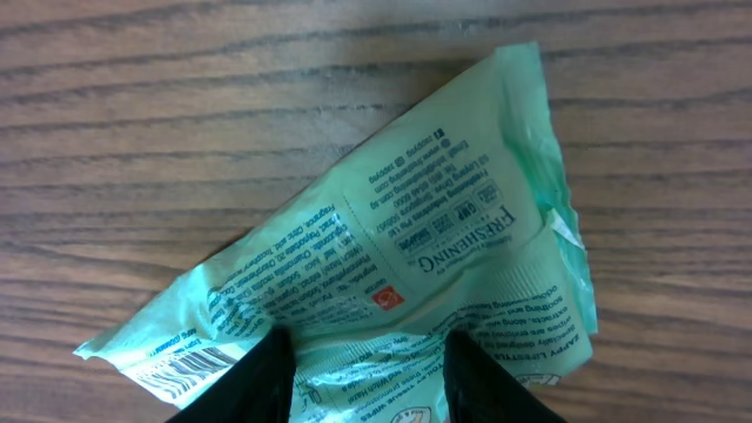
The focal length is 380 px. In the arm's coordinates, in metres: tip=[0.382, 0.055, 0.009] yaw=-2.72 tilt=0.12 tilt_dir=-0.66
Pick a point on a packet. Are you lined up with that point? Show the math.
Packet: at (421, 247)
Spot straight below the gripper: (373, 331)
Offset right in the picture: about 0.011 m
Offset up in the picture: about 0.025 m
Picture right, in the arm's axes = (cos(yaw), sin(yaw)) = (cos(-2.72), sin(-2.72)) = (-0.912, -0.409)
Picture up, in the arm's axes = (-sin(yaw), cos(yaw)) = (0.409, -0.912)
Move = offset right * picture right + offset up * picture up = 0.011 * (-0.912, -0.409) + 0.025 * (0.409, -0.912) = (0.000, -0.027) m
New position = tip + move = (0.382, 0.055) + (0.000, -0.027) = (0.382, 0.028) m
Distance to move = sqrt(0.000^2 + (-0.027)^2) = 0.027 m
Lined up (within 0.02 m)? 0.027 >= 0.02, so no
